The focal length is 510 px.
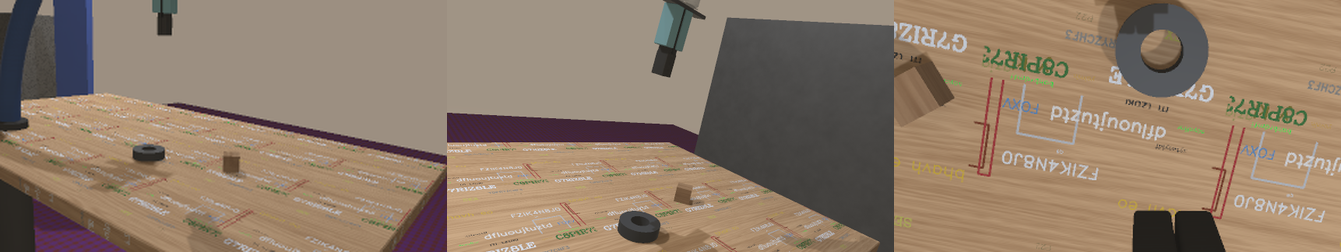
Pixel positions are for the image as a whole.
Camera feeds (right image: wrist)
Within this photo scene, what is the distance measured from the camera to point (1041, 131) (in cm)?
40.9

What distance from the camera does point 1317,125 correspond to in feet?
1.322

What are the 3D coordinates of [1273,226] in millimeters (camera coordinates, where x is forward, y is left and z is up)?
(426, -132, -85)

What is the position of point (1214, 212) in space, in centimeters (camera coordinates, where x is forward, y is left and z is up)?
(42.4, -8.1, -7.3)

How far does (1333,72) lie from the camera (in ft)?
1.286

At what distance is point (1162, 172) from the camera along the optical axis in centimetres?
41.6

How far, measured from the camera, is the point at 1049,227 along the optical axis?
430 millimetres

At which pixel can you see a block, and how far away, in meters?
(914,92), 0.370 meters

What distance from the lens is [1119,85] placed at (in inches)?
15.68

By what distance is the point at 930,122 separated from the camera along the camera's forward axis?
40.9 centimetres

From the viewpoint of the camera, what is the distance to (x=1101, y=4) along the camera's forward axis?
0.383 m
